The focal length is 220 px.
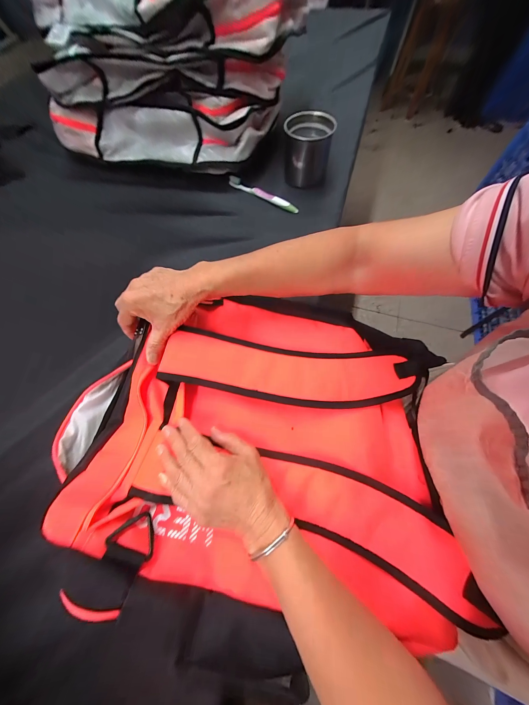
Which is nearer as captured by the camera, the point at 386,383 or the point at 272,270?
the point at 272,270

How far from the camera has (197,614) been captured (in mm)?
224

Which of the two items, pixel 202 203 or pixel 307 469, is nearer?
pixel 307 469

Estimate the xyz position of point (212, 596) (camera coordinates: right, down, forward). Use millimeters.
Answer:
(-55, 260, 236)

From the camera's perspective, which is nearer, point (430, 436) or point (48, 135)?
point (430, 436)

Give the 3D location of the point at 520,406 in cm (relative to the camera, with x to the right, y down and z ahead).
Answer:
(21.4, 4.5, 18.6)

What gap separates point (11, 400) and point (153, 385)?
0.256 m

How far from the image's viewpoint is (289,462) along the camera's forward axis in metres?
0.285

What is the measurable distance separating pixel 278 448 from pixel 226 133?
0.612m

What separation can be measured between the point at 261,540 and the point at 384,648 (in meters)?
0.128

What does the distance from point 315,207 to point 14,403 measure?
2.190ft

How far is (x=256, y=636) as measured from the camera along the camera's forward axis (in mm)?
222

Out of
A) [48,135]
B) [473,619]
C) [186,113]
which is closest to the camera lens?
[473,619]

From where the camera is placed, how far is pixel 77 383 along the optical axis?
0.367 m

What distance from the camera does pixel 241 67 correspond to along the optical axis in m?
0.436

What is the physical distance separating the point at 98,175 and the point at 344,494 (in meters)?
0.850

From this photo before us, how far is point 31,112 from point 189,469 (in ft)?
3.302

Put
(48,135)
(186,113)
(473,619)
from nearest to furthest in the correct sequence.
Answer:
1. (473,619)
2. (186,113)
3. (48,135)

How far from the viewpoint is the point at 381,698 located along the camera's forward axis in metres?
0.166

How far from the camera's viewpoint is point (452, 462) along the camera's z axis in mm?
208

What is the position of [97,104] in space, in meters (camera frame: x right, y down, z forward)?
(-0.357, -0.531, 0.474)

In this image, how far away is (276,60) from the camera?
1.445 feet

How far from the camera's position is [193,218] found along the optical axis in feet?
1.581
